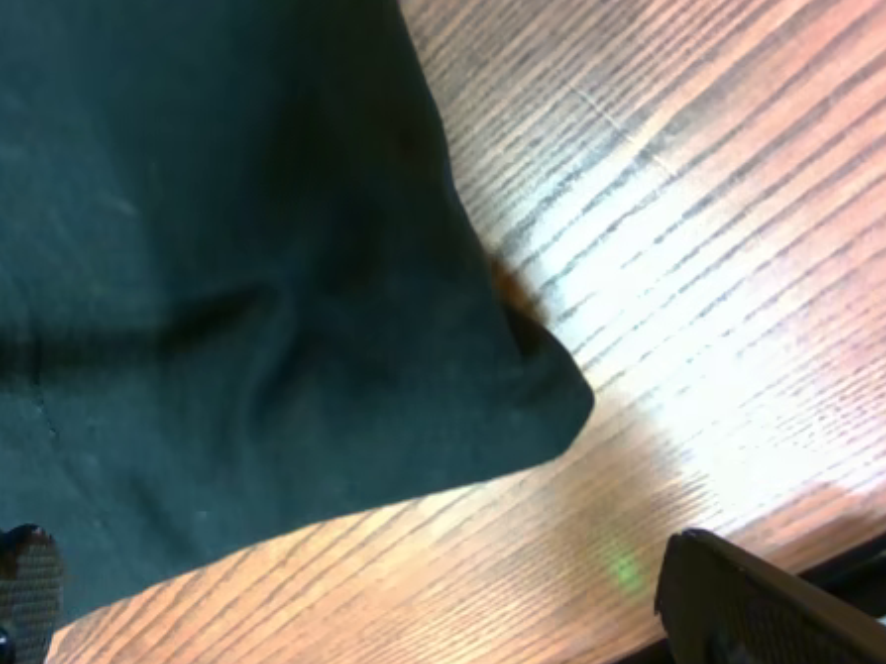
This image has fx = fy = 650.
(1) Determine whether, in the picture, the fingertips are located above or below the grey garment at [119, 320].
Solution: Below
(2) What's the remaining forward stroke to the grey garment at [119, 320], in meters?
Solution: Approximately 0.102 meters
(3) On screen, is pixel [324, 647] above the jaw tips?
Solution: No
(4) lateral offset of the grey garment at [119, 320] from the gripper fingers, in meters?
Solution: Left 0.072 meters
